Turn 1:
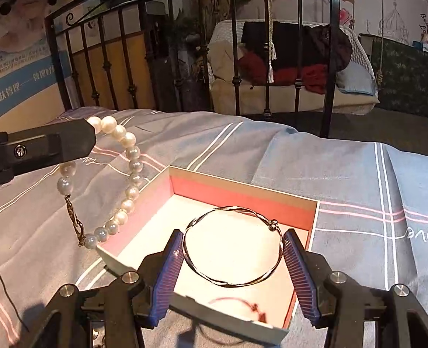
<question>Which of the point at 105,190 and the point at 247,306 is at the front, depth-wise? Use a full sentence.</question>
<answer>Comparing how far the point at 105,190 and the point at 247,306 are from the camera, the nearer is the point at 247,306.</answer>
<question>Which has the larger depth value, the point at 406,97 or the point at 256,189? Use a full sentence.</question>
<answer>Looking at the point at 406,97 and the point at 256,189, the one further back is the point at 406,97.</answer>
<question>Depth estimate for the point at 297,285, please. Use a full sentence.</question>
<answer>Measured from the camera, the point at 297,285 is 8.4 centimeters away.</answer>
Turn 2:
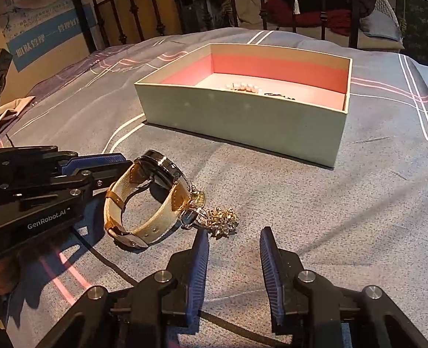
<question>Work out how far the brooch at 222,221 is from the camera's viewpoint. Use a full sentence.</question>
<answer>The distance between the lens and the brooch at 222,221 is 13.1 centimeters.</answer>
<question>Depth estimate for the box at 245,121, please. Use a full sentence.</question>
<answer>The box at 245,121 lies at roughly 17.2 centimeters from the camera.</answer>
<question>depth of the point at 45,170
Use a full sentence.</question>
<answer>From where the picture was taken, the point at 45,170 is about 14.6 centimeters away.</answer>
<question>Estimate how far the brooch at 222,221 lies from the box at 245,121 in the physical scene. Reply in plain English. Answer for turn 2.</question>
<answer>Straight-line distance, the box at 245,121 to the brooch at 222,221: 8.2 centimeters.</answer>
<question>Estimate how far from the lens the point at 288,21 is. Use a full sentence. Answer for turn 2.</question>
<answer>The range from the camera to the point at 288,21 is 104.6 centimeters.</answer>
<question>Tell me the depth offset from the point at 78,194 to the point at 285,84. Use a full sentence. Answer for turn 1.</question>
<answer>Behind the point at 78,194, at a greater camera distance, sits the point at 285,84, by 84.3 centimeters.</answer>
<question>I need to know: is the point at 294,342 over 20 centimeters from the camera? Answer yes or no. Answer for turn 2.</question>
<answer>No.</answer>
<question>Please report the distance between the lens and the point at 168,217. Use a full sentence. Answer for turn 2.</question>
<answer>The z-distance from the camera to the point at 168,217 is 12.9 centimeters.</answer>
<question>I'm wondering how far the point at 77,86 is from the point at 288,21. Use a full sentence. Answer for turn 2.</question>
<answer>The straight-line distance between the point at 288,21 and the point at 77,86 is 116.8 centimeters.</answer>
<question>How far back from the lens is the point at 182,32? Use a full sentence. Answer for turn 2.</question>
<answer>In camera coordinates, the point at 182,32 has a depth of 84.1 centimeters.</answer>
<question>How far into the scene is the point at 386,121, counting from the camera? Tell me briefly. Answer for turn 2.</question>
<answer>The scene depth at the point at 386,121 is 18.3 centimeters.</answer>
